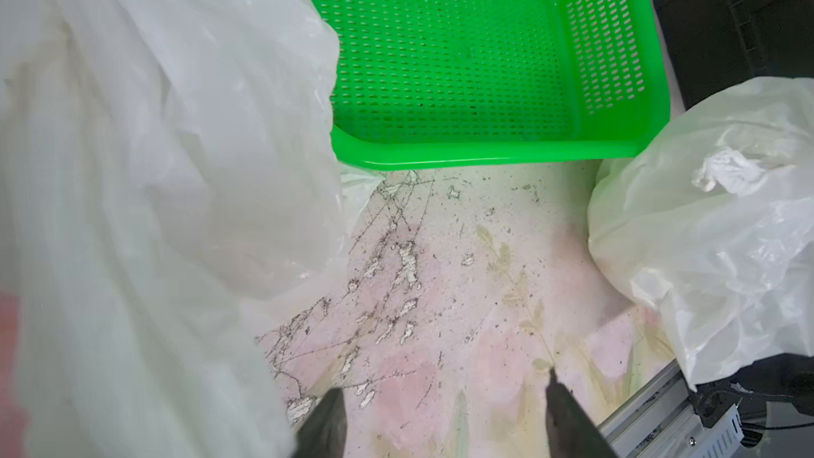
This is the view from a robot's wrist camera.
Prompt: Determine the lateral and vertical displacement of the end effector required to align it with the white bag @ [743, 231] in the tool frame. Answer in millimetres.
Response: 227 millimetres right, 69 millimetres down

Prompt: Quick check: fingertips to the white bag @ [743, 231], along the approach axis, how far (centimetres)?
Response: 18.5 centimetres

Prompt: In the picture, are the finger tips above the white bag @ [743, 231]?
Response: no

